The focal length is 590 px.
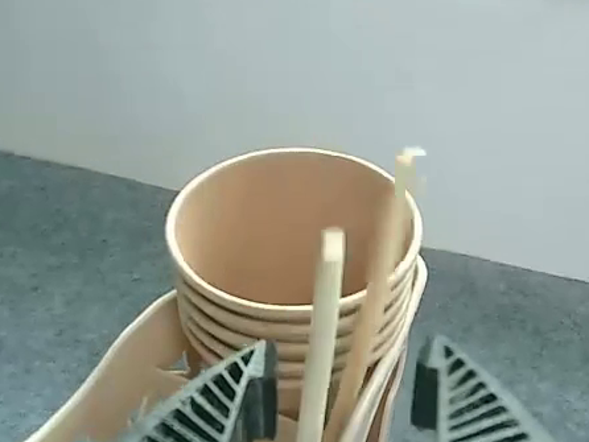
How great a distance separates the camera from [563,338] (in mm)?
390

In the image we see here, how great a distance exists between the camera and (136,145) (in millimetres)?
540

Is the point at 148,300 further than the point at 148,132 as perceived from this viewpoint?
No

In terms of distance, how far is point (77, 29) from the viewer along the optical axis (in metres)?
0.49

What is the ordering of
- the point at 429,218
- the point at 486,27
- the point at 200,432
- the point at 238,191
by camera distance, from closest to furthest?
the point at 200,432
the point at 238,191
the point at 486,27
the point at 429,218

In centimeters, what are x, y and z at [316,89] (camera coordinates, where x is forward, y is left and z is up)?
(44.1, -1.6, 9.7)

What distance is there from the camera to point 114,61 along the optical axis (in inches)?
19.62

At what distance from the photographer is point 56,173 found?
1.855 ft

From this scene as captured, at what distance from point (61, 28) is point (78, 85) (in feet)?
0.16

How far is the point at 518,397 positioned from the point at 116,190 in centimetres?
37.4

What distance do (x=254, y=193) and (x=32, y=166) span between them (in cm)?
43.8

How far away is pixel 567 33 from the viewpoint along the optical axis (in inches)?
13.92

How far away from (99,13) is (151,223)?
16.7 centimetres

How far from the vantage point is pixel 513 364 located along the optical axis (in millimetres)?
372

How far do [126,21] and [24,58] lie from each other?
0.393 ft

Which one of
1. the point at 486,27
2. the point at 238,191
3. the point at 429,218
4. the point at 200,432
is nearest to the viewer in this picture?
the point at 200,432

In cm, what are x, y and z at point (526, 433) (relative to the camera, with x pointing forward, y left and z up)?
(9.1, -3.6, -3.3)

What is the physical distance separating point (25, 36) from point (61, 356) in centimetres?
28.8

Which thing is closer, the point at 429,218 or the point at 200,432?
the point at 200,432

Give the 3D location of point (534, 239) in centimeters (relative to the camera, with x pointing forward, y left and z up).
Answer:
(43.8, -17.9, -1.4)

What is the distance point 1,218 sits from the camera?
19.90 inches

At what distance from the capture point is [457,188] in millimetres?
440

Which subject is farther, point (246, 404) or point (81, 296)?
point (81, 296)
